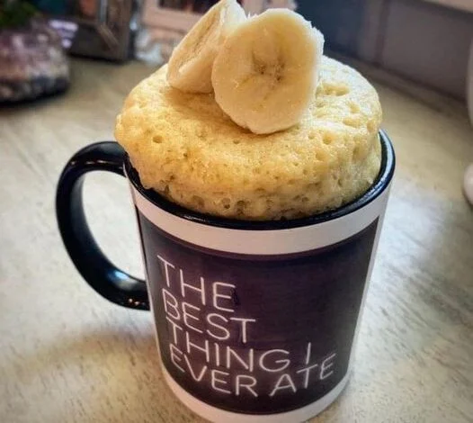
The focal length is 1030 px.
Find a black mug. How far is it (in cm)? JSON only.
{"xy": [237, 293], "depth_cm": 31.1}
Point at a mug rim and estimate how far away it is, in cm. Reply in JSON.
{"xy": [272, 224], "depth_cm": 29.7}
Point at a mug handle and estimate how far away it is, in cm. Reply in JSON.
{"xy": [81, 229], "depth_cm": 37.7}
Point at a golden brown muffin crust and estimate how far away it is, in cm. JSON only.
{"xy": [248, 158], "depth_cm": 29.4}
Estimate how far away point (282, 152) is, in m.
0.296
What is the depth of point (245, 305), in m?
0.314
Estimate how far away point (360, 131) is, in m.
0.304
